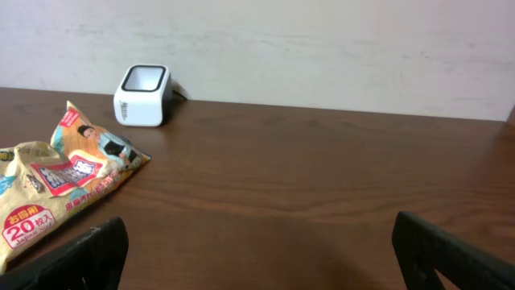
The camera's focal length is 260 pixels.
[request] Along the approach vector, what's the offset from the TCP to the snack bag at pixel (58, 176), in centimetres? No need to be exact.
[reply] 18cm.
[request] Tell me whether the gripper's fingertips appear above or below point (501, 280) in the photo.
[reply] In the photo, the gripper's fingertips are above point (501, 280).
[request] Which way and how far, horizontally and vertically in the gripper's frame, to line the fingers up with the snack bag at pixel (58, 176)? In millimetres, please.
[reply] Go 227mm left and 86mm down.
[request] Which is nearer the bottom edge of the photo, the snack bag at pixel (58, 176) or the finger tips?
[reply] The finger tips are closer to the bottom edge than the snack bag at pixel (58, 176).
